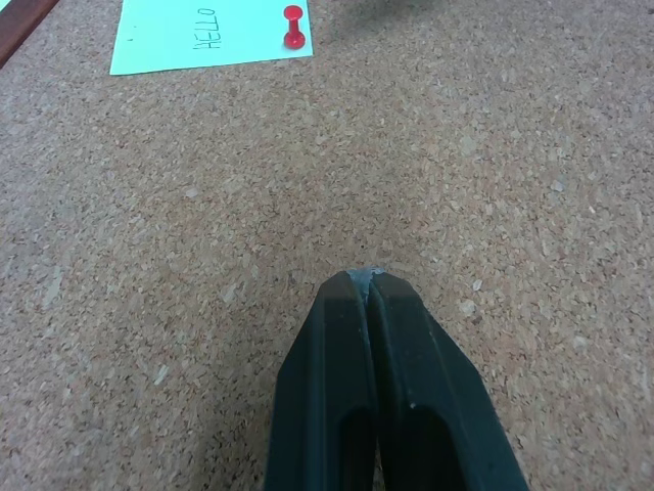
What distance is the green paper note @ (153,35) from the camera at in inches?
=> 6.3
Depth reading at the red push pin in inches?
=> 5.9
